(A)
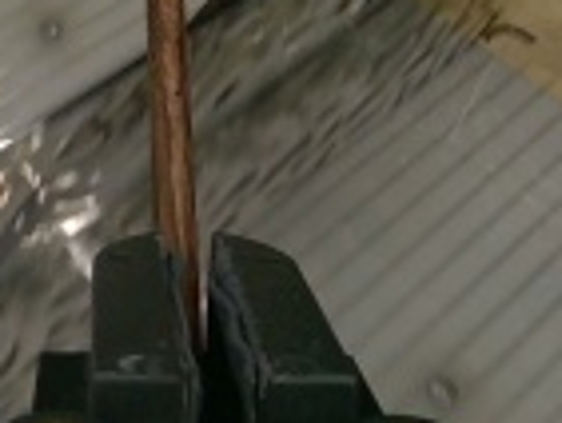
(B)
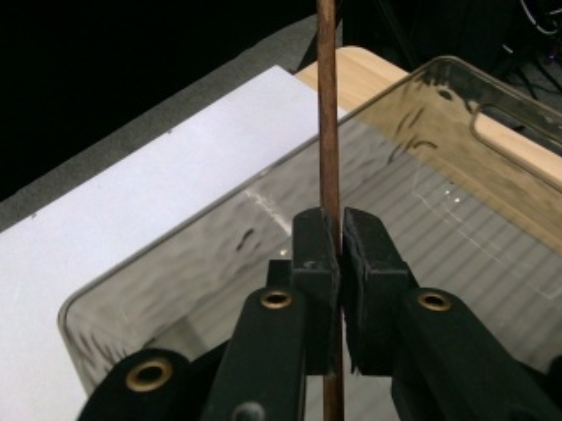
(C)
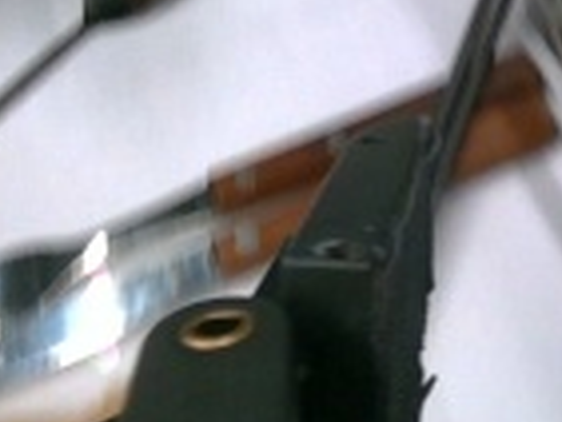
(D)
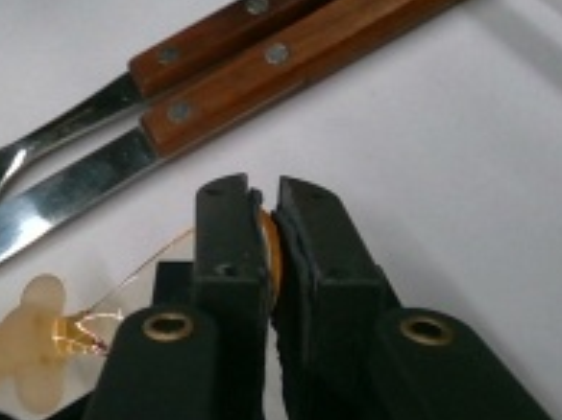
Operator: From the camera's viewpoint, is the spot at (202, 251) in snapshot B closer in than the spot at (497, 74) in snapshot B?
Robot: Yes.
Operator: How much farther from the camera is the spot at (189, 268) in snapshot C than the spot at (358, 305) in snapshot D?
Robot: 16.9 cm.
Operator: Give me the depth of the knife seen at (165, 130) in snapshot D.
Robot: 14.5 cm.
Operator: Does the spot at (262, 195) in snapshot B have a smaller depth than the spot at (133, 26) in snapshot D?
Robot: No.
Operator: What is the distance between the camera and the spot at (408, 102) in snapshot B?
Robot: 25.1 cm.
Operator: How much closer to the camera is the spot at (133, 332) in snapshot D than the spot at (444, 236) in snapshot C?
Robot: 16.7 cm.
